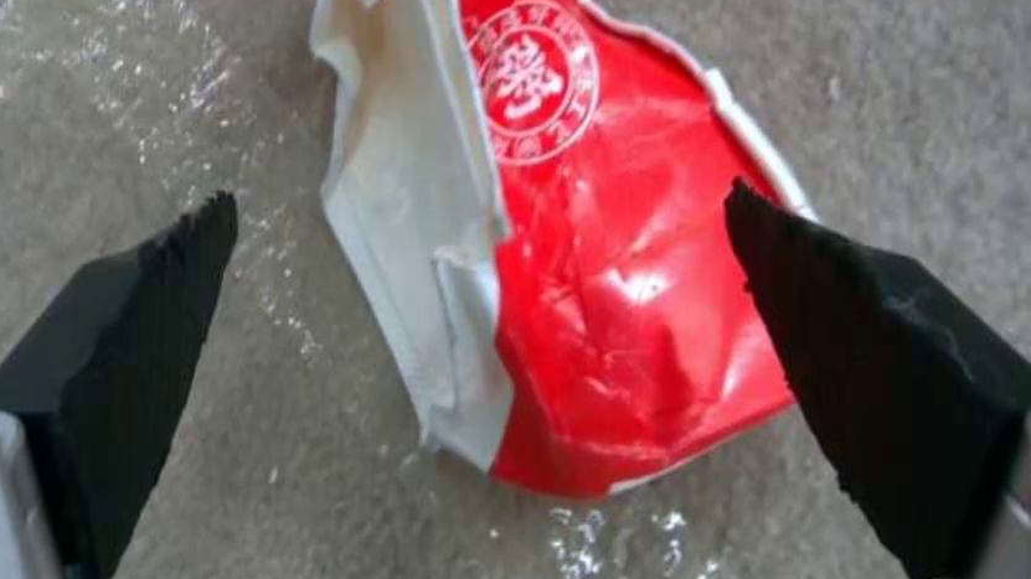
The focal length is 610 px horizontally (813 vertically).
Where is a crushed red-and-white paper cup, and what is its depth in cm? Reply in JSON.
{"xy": [572, 239], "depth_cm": 14.0}
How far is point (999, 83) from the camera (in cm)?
19.5
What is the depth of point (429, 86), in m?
0.129
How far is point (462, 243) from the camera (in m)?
0.113
